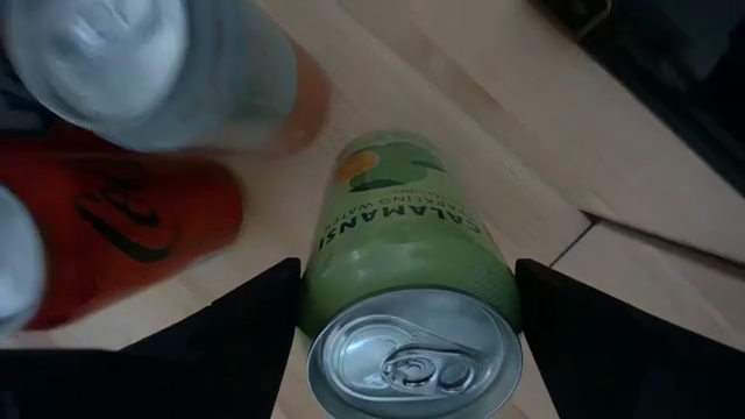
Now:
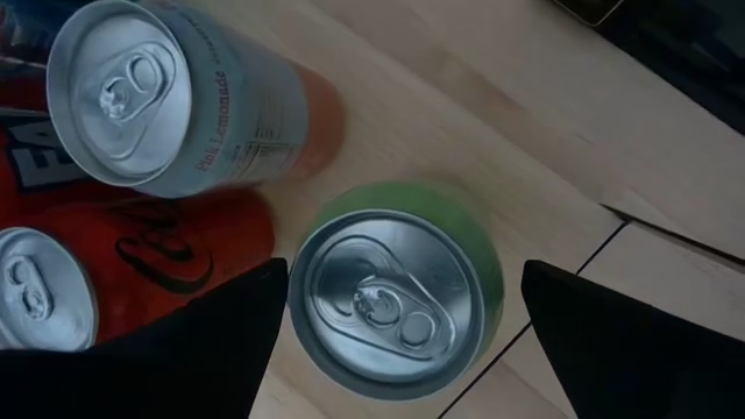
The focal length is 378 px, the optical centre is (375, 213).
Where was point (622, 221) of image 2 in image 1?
[590, 222]
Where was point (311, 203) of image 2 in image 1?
[286, 182]
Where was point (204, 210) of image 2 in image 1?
[172, 177]
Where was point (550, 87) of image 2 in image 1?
[530, 91]
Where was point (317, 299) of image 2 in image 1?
moved
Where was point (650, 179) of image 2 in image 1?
[613, 187]
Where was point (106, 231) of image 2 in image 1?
[63, 183]
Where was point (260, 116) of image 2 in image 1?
[252, 75]
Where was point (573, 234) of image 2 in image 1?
[544, 232]
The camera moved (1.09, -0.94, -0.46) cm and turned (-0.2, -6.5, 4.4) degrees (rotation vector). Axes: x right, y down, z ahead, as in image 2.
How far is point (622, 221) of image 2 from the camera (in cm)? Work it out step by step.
Same point in image 1: (590, 222)
Lens distortion: small
With the camera's turn undone = (590, 222) rotated by (0.2, 6.5, -4.4) degrees = (651, 202)
Parallax in x = 651 - 622 = 29 px
Pixels from centre = 651 - 375 = 276 px
Depth = (focal length * move right - pixels from centre * move ahead) / parallax = (378 * 1.09 - 276 * (-0.46)) / 29 = (412.02 - (-126.96)) / 29 = 538.98 / 29 = 18.6 cm
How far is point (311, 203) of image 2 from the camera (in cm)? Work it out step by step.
Same point in image 1: (286, 182)
Lens distortion: small
With the camera's turn undone = (286, 182) rotated by (0.2, 6.5, -4.4) degrees = (328, 186)
Parallax in x = 328 - 311 = 17 px
Pixels from centre = 328 - 375 = -47 px
Depth = (focal length * move right - pixels from centre * move ahead) / parallax = (378 * 1.09 - (-47) * (-0.46)) / 17 = (412.02 - 21.62) / 17 = 390.4 / 17 = 23.0 cm
